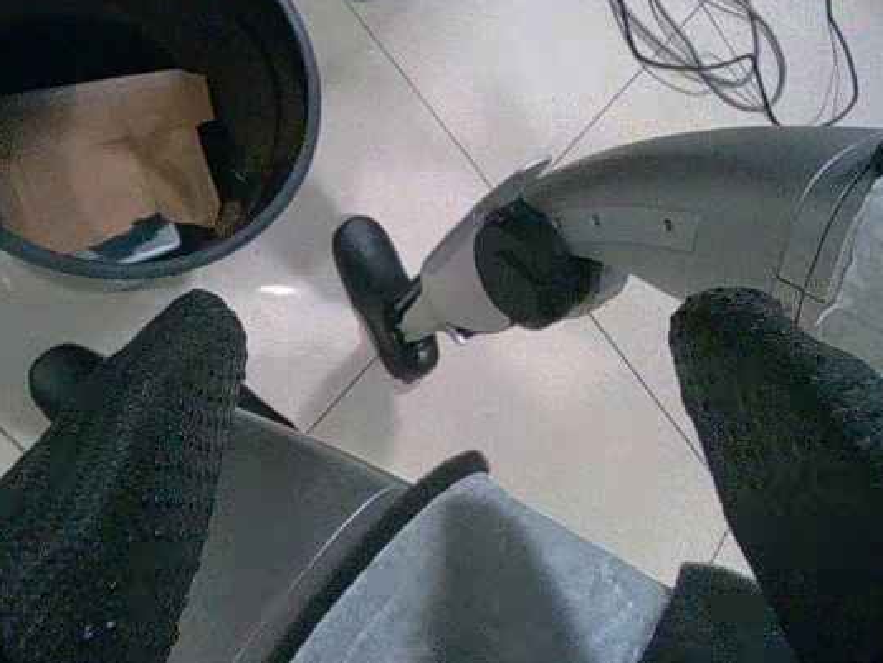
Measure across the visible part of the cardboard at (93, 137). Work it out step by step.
True size ≈ 13.6 cm
Endpoints: (84, 84), (112, 235)
Size in the image = sqrt((112 - 84)^2 + (235 - 84)^2) = 154 px
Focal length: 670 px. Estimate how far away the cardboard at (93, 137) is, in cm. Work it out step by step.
Distance = focal length * true size / size in the image = 670 * 13.6 / 154 = 59.2 cm
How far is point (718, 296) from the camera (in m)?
0.09
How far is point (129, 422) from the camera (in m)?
0.07
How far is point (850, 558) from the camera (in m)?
0.07
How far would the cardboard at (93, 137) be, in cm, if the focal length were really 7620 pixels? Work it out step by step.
Distance = focal length * true size / size in the image = 7620 * 13.6 / 154 = 672.9 cm
